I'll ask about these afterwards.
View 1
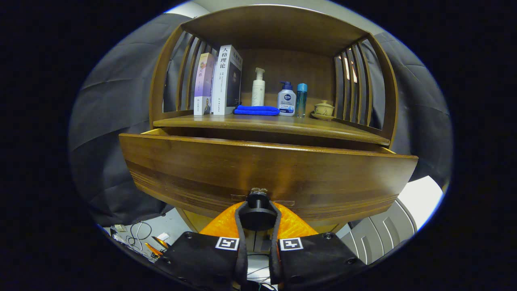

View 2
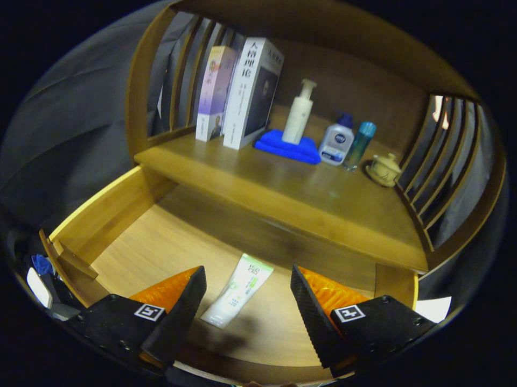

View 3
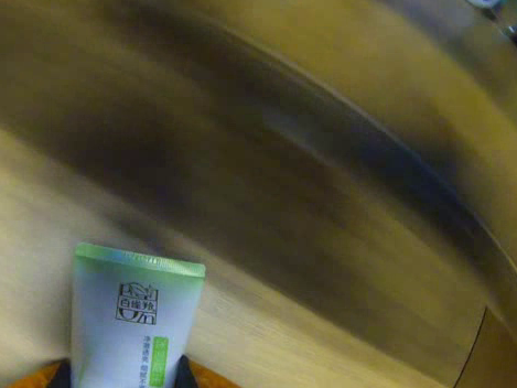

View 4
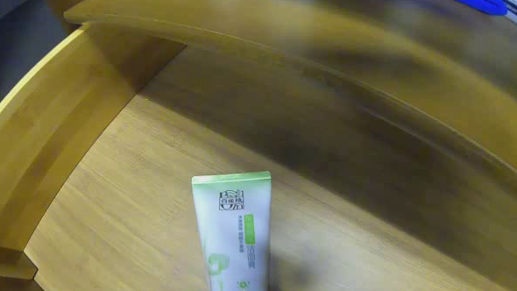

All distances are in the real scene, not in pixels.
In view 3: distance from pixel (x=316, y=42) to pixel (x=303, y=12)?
About 3.8cm.

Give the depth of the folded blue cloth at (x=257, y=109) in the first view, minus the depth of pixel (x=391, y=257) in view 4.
21.1cm.

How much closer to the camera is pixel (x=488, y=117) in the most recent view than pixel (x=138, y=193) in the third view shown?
5.2cm.

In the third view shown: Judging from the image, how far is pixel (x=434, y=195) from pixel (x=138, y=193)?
About 19.9cm.

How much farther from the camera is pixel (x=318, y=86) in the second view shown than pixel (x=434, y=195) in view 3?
12.8cm.

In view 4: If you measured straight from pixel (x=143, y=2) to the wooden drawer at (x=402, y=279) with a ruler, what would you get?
About 27.2cm.

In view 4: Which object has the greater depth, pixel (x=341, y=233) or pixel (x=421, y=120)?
Pixel (x=341, y=233).

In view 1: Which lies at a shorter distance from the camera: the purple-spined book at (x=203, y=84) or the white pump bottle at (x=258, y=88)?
The purple-spined book.

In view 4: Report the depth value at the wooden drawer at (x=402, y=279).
About 15.6cm.

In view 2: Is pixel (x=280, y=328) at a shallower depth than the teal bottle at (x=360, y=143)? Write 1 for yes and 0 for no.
1

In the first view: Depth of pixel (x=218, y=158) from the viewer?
About 13.6cm.

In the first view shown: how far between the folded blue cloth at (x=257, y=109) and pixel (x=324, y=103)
About 25.6cm.

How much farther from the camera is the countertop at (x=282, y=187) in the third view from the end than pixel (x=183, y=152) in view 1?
11.2cm.

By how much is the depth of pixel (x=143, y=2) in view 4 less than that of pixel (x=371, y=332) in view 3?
2.5cm.

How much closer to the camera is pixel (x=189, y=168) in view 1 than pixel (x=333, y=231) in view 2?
4.8cm.

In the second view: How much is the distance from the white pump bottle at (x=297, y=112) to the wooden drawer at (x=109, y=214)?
About 41.8cm.

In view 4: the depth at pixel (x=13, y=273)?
About 14.3cm.

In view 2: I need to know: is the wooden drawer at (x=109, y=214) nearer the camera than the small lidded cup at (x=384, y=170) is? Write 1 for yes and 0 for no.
1

